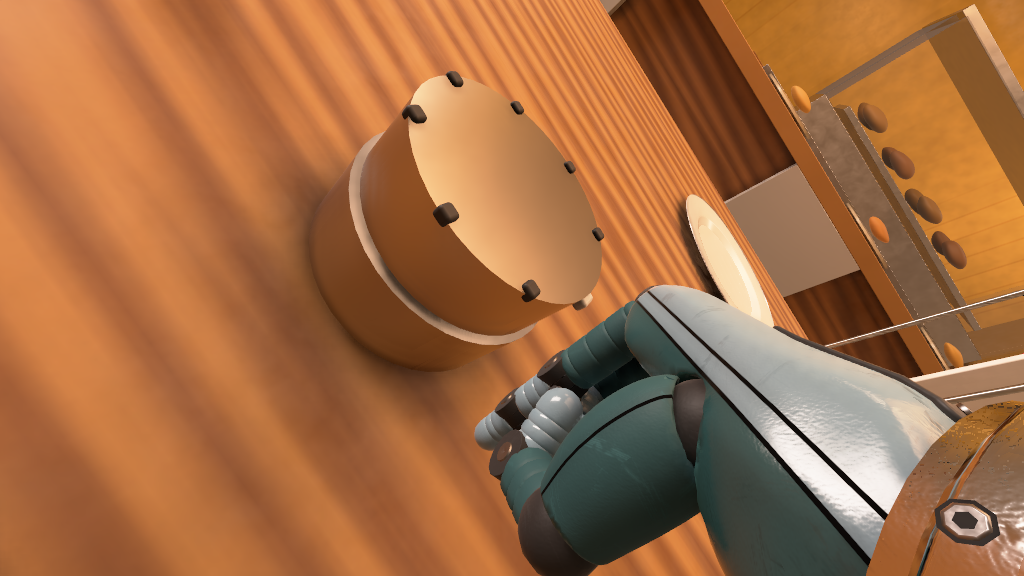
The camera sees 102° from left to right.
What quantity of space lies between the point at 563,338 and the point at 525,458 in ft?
0.810

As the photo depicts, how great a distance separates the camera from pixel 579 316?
0.382 m

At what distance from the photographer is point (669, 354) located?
89mm

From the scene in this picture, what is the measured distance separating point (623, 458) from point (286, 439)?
162 mm

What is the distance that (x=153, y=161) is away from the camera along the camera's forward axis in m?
0.189

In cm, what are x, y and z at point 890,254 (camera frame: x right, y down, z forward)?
(210.8, -18.7, 230.6)

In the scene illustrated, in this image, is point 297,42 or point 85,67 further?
point 297,42

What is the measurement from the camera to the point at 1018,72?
122.52 inches

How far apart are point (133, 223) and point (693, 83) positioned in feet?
5.325

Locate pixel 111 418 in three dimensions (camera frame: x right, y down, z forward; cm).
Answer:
(-14.0, 4.6, 14.5)

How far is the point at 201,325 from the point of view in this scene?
0.175 meters

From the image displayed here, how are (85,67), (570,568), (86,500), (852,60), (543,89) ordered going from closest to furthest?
1. (570,568)
2. (86,500)
3. (85,67)
4. (543,89)
5. (852,60)

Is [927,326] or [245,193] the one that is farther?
[927,326]

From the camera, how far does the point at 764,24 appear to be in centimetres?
371.7

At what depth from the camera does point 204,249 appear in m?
0.188

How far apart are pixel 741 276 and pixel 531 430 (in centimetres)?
89.7

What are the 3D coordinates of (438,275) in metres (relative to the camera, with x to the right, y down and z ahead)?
(-0.032, -0.005, 0.178)

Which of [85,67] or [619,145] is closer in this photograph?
[85,67]

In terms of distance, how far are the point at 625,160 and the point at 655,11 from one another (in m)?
1.074

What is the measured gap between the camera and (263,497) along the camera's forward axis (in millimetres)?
166

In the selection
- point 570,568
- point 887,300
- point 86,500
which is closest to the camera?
point 570,568

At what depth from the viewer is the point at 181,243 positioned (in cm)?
18.3

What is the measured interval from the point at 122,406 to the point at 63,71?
0.490 feet
